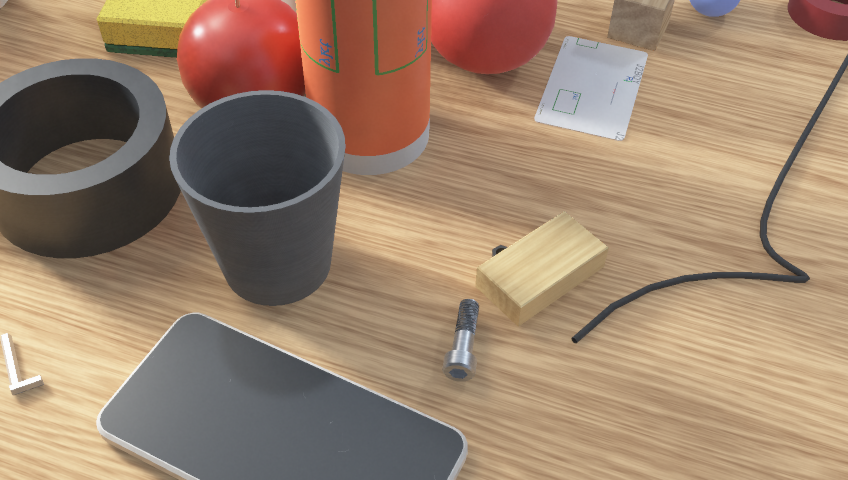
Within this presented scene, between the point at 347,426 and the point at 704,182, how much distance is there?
249 millimetres

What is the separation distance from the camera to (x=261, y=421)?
0.42 meters

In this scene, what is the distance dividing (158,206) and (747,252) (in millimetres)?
311

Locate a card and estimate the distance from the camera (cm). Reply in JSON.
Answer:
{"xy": [592, 88], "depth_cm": 58.3}

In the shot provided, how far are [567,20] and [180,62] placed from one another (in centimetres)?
25.6

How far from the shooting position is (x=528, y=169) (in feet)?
1.77

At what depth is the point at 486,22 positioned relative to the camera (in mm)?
539

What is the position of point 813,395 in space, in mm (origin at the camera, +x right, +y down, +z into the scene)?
(182, 73, 445)

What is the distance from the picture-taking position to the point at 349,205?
520 mm

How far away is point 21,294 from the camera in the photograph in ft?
1.57

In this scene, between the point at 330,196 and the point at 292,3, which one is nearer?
the point at 330,196

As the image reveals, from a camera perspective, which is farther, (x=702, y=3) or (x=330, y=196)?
(x=702, y=3)

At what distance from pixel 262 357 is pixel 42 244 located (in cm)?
13.7

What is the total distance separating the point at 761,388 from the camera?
447mm

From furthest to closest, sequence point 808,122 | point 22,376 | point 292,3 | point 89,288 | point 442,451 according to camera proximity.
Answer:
point 292,3
point 808,122
point 89,288
point 22,376
point 442,451

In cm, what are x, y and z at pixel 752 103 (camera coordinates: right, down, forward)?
(19.9, -8.3, 57.7)

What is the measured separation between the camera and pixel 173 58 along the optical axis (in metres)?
0.60

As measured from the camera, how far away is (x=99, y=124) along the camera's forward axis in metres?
0.54
